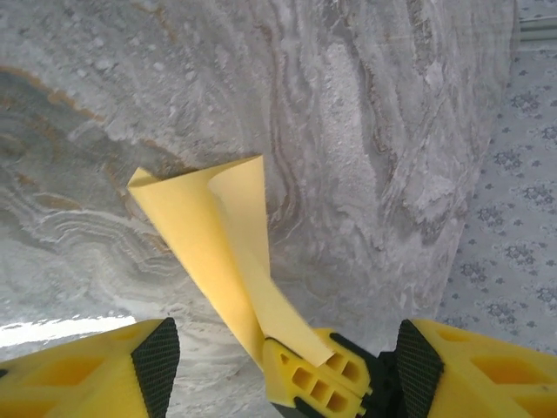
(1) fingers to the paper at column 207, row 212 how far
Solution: About 99 mm from the paper.
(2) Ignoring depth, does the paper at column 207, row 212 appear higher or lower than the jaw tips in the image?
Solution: In the image, the paper at column 207, row 212 appears higher than the jaw tips.
